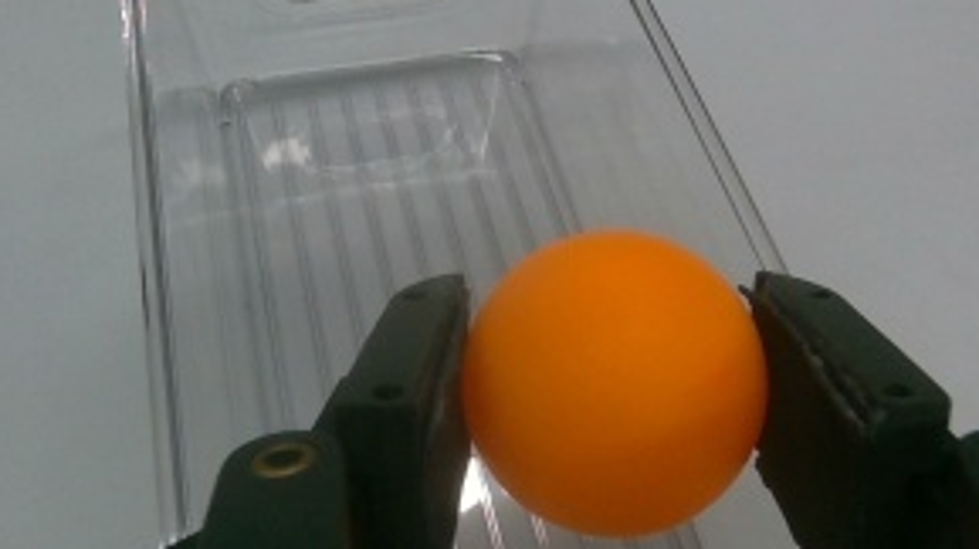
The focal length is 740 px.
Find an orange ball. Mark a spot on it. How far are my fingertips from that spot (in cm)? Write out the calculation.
Where the fingertips would meet: pixel (601, 337), depth: about 11.4 cm
Orange ball: pixel (614, 371), depth: about 8.0 cm
Forward = object depth - fingertip depth = 8.0 - 11.4 = -3.4 cm
Right of the fingertips: about -0.1 cm
Down from the fingertips: about 0.1 cm
Straight-line distance = sqrt(forward^2 + right^2 + down^2) = sqrt((-3.4)^2 + (-0.1)^2 + 0.1^2) = 3.4 cm
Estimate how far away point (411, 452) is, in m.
0.072
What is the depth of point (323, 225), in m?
0.201
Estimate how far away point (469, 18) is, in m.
0.242
